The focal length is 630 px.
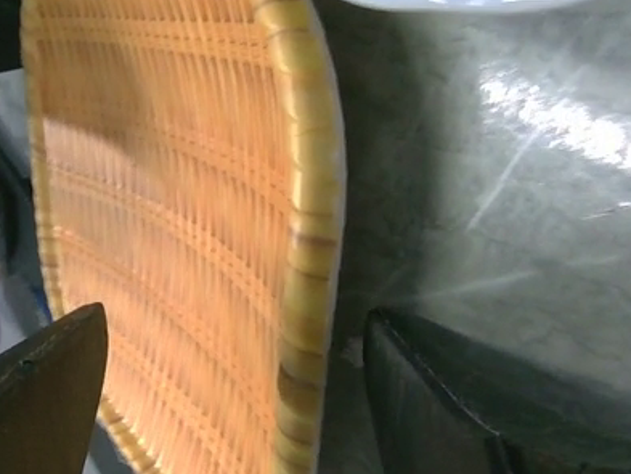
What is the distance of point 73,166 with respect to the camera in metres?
0.258

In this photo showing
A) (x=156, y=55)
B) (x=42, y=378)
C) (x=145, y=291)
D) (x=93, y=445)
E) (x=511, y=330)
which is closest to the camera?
(x=42, y=378)

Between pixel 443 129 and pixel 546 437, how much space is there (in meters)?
0.067

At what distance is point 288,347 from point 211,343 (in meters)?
0.074

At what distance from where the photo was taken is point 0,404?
0.085 m

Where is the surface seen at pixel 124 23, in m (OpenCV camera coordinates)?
(-0.061, -0.068, 0.197)

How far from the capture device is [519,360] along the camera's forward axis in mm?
123

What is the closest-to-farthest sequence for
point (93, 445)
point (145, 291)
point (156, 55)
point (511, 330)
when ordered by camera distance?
point (511, 330), point (156, 55), point (145, 291), point (93, 445)

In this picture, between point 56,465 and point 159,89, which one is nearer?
point 56,465

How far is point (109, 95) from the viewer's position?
0.225 meters

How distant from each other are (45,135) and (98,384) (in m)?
0.165

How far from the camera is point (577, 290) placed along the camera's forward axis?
11.2cm

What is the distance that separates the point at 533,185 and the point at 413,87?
3.3cm

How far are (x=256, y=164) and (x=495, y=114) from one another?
60mm

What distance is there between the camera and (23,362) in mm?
100

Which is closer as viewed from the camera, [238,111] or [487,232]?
[487,232]

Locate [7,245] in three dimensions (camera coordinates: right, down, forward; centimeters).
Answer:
(-22.1, 0.6, 43.3)

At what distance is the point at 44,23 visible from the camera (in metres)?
0.240

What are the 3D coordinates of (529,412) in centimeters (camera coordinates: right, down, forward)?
(2.9, 2.4, 8.9)

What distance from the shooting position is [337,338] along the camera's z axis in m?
0.166

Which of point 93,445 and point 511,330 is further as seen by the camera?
point 93,445

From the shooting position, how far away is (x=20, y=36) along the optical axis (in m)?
0.265

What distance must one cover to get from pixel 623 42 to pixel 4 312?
0.512m
